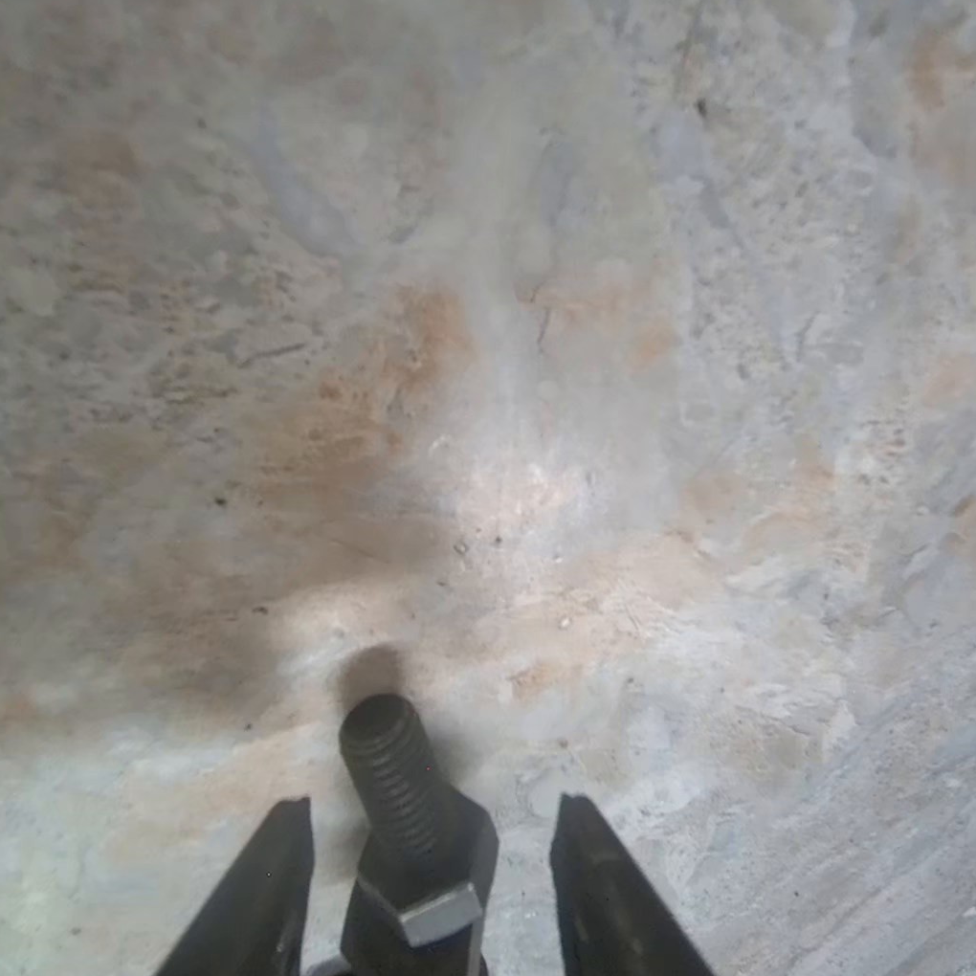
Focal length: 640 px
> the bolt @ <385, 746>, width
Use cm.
approximately 1.3cm
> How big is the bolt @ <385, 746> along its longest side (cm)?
approximately 2.8cm
